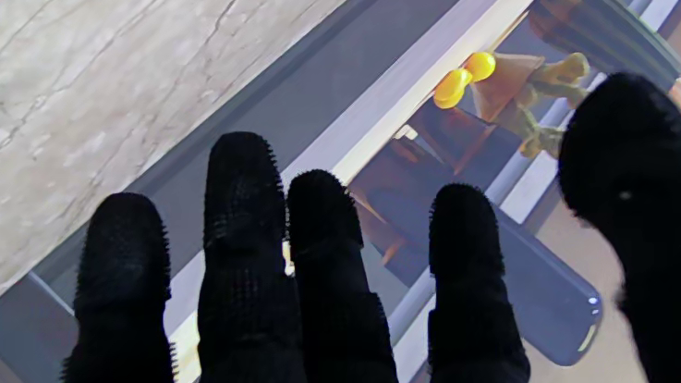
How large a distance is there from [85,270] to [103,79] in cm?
20.0

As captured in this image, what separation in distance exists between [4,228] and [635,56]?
64.9 centimetres

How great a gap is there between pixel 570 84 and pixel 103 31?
48.5 cm

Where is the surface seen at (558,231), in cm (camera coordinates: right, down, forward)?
(21.0, 3.9, 48.1)

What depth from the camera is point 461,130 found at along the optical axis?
50.8 cm

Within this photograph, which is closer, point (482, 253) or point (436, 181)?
point (482, 253)

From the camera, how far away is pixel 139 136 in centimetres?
37.7

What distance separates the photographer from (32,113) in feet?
0.81

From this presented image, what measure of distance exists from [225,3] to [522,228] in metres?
0.33

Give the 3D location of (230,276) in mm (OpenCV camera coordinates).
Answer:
(-21, 16, 97)

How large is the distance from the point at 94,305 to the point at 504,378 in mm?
87

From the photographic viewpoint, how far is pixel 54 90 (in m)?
0.25

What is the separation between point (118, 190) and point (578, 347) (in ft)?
1.38

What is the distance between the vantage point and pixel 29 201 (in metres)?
0.31

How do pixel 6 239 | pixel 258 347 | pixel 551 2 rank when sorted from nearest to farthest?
pixel 258 347, pixel 6 239, pixel 551 2

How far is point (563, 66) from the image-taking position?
22.22 inches

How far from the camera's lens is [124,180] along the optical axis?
423 mm

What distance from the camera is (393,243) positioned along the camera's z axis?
452mm

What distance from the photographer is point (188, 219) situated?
43.4 cm

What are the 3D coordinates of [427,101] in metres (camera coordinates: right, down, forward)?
(0.089, -0.092, 0.516)

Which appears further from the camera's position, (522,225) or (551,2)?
(551,2)

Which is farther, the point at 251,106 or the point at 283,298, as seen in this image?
the point at 251,106

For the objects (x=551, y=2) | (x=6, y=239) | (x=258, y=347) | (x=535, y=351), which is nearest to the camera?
(x=258, y=347)
